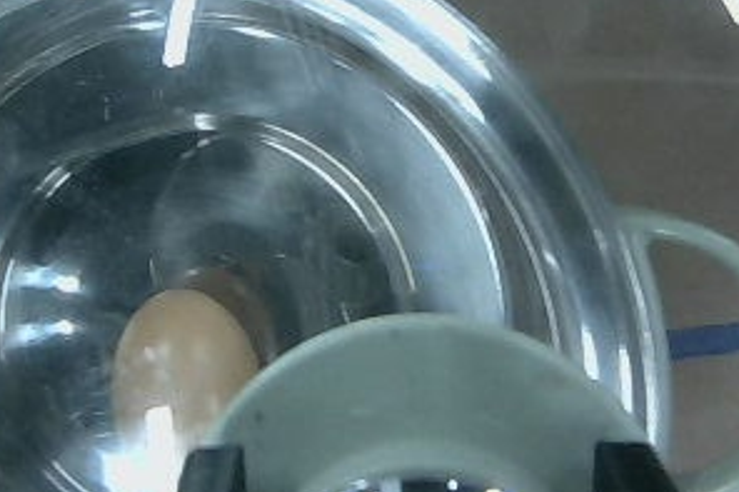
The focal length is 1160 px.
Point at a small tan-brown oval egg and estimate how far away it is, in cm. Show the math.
Location: (183, 358)
Opposite edges: (121, 434), (224, 308)
Span in pixels = √((224 - 121)² + (434 - 308)²) = 163 px
Actual span ≈ 3.4 cm
Depth = focal length × actual span / span in pixels = 1160 × 3.4 / 163 = 24.2 cm
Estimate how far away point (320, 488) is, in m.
0.141
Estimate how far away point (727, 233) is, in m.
0.386
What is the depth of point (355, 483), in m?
0.139
